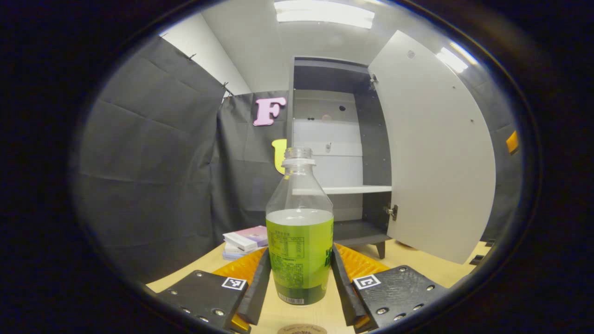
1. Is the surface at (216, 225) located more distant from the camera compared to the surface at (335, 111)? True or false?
True.
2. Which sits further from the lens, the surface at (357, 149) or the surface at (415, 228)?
The surface at (357, 149).
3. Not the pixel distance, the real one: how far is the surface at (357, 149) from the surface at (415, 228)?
55.5 centimeters.
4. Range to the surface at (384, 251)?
40.3 centimeters.
